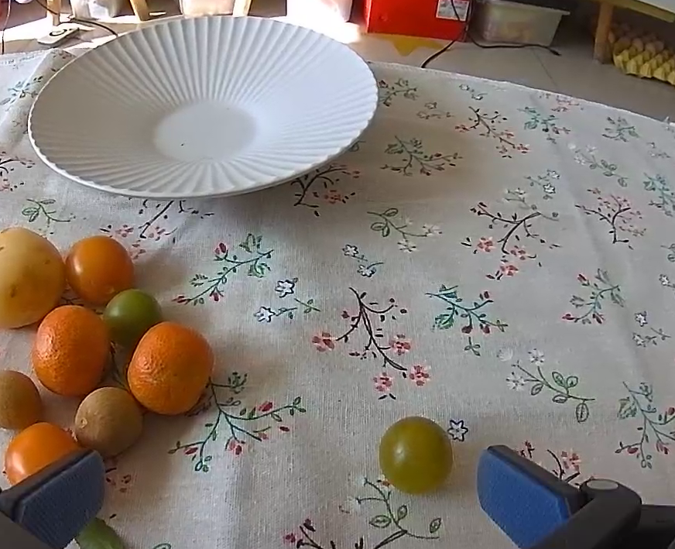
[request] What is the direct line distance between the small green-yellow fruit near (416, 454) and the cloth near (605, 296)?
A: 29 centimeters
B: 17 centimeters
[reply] B
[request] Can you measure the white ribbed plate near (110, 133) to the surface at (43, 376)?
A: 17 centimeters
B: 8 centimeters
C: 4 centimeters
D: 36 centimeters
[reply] A
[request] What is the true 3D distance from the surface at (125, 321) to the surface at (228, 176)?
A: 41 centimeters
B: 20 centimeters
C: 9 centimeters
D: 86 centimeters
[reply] C
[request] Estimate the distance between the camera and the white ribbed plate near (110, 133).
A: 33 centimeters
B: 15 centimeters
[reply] A
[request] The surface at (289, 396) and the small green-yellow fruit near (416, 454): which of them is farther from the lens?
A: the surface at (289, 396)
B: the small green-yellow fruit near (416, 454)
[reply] A
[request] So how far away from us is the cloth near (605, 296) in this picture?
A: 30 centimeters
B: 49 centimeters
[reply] A
